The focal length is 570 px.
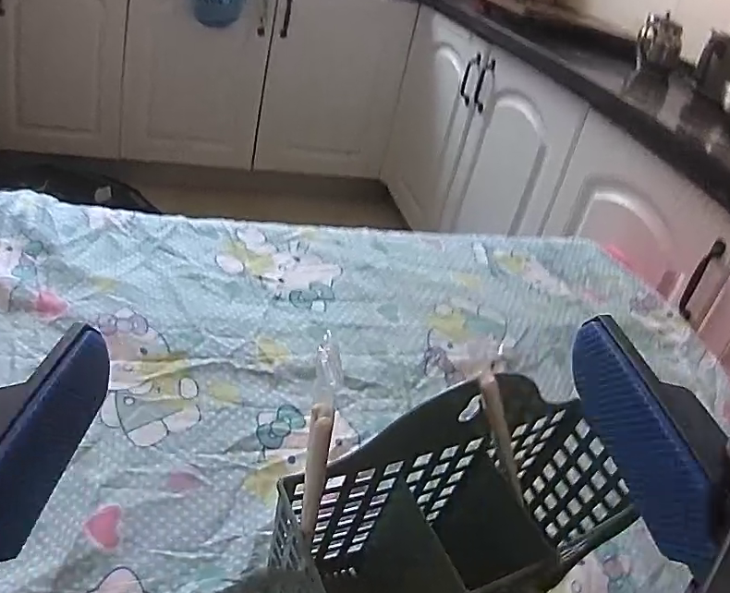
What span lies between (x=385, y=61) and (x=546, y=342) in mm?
1268

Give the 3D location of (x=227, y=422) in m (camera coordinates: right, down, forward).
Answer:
(-0.094, 0.092, 0.390)

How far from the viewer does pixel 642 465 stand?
8.7 cm

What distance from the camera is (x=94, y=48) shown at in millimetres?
1322

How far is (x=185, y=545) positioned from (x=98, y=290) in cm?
24.4

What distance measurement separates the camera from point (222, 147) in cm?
162.5

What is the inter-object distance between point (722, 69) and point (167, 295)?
115.8 cm

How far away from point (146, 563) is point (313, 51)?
4.828ft

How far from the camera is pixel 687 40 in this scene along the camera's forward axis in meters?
1.208

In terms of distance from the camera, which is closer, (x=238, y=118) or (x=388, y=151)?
(x=238, y=118)

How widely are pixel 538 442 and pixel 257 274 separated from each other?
1.011ft

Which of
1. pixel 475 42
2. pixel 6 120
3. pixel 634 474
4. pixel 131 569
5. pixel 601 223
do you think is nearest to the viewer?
pixel 634 474

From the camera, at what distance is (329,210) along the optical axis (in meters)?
1.724

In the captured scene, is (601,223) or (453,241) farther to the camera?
(601,223)

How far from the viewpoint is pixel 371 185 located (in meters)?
1.853

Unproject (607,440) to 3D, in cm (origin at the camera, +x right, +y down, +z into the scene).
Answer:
(4.6, 2.9, 10.1)

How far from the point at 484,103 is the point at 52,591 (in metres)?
1.209

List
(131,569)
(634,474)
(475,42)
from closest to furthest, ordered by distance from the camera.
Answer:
(634,474)
(131,569)
(475,42)

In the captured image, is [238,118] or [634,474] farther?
[238,118]

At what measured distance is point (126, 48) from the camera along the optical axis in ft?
4.421

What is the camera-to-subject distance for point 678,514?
7.4cm

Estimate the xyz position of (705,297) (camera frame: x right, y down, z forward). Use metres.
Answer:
(0.449, 0.023, 0.661)

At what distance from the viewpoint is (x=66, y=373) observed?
0.092 metres
